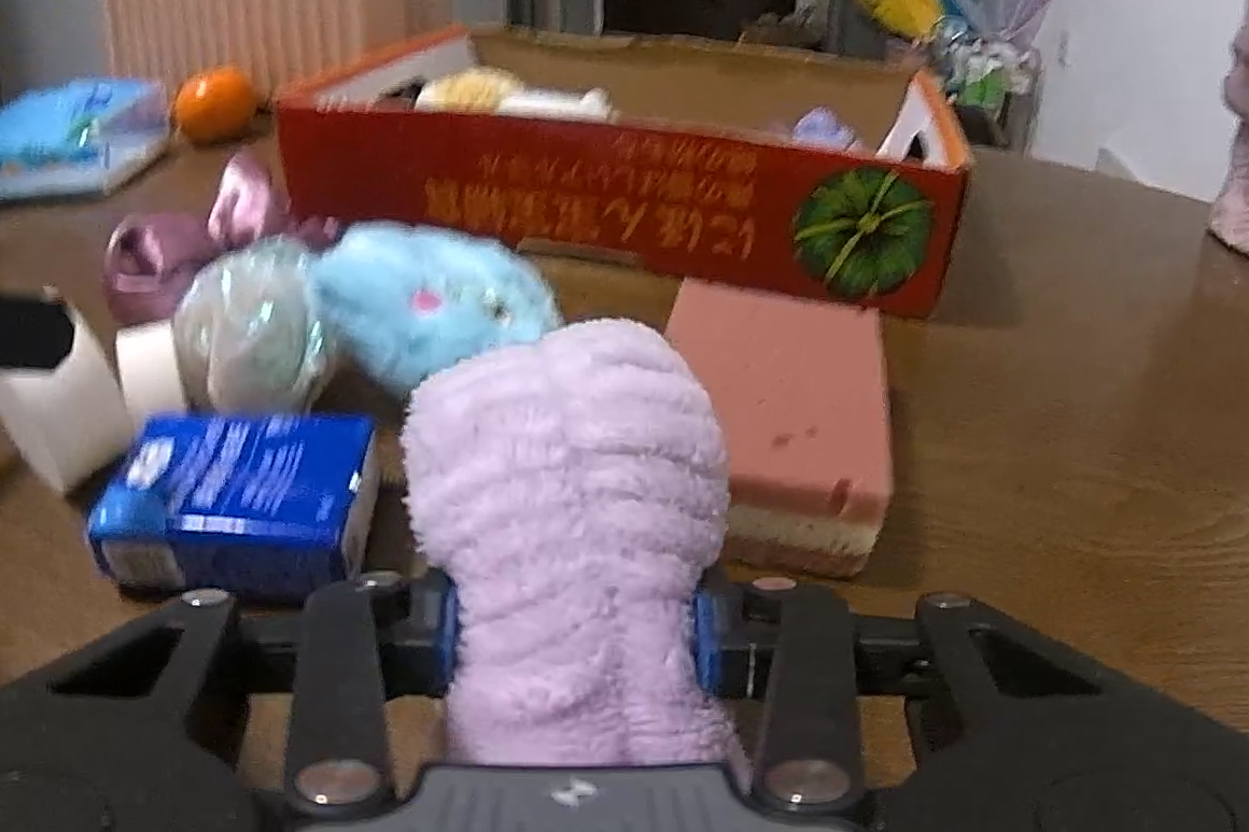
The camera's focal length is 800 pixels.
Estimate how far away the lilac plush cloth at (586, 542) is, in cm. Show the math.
Actual size ≈ 4.5 cm
Opposite edges: (416, 547), (724, 539)
Size in the image = √((724 − 416)² + (547 − 539)²) = 308 px
Depth = focal length × actual size / size in the image = 800 × 4.5 / 308 = 11.7 cm
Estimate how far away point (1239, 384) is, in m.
0.283
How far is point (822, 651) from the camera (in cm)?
7.9
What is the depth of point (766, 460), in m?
0.197
